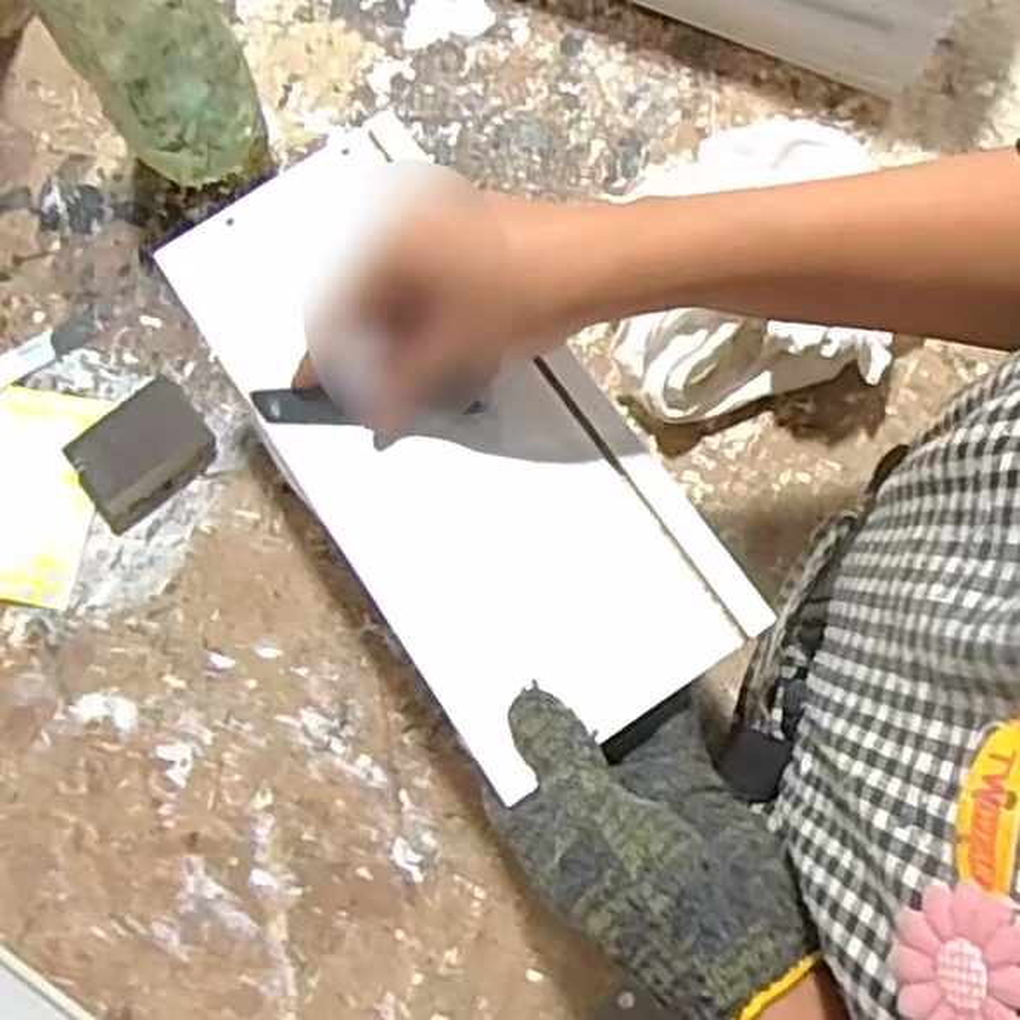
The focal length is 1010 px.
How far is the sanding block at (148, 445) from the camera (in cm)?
55.1
